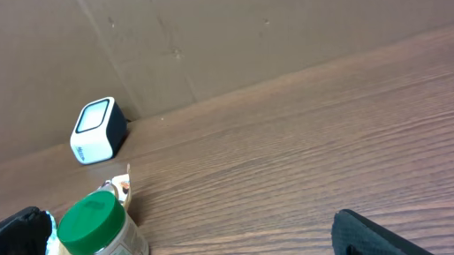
The scanner located at <97, 128> measures 5.0 inches across.
The distance between the camera and the scanner located at <97, 128> comes out to 22.4 inches.
